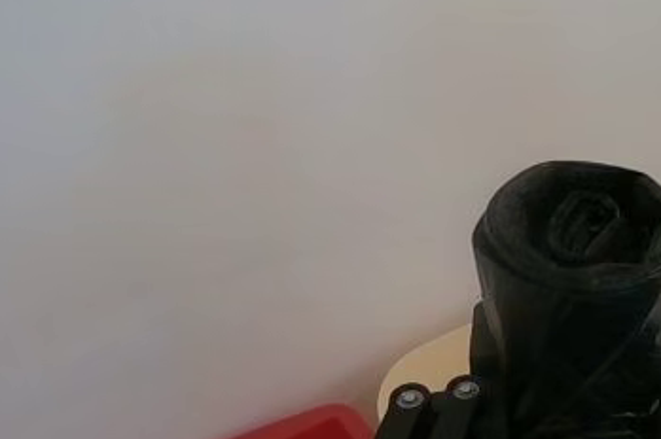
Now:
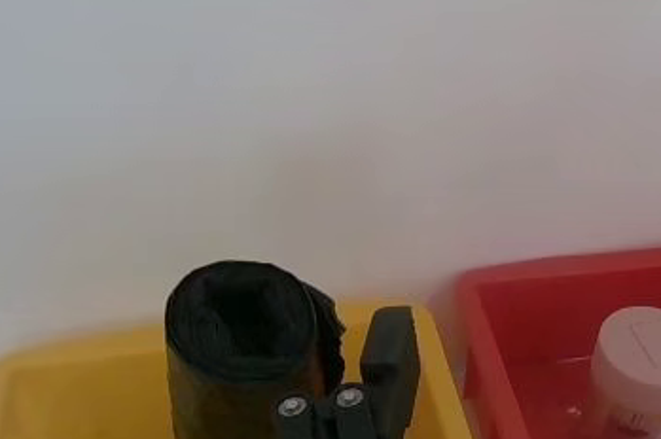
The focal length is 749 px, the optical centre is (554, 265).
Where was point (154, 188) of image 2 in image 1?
out of view
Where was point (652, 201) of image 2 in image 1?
[191, 401]
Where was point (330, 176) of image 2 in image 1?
out of view
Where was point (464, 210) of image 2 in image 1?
out of view
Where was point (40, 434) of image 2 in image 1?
out of view
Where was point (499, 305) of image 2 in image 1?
out of view
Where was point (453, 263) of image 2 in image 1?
out of view
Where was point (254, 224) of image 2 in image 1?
out of view
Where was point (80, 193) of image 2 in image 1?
out of view
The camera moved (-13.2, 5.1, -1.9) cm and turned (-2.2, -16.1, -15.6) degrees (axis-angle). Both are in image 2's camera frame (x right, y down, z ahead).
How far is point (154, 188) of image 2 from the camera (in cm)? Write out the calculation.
Same point in image 1: out of view, so can't triangulate
Depth ≈ 29.2 cm
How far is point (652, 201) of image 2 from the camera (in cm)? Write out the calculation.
Same point in image 1: (191, 401)
Lens distortion: small
Corrected for the turn = (191, 401) rotated by (2.2, 16.1, 15.6) degrees = (407, 295)
Parallax in x = 407 - 652 = -245 px
Pixels from centre = 407 - 554 = -147 px
Depth = (focal length · move right - pixels from centre · move ahead) / parallax = (749 · (-13.2) - (-147) · (-1.9)) / (-245) = (-9886.8 - 279.3) / (-245) = -10166.1 / (-245) = 41.5 cm
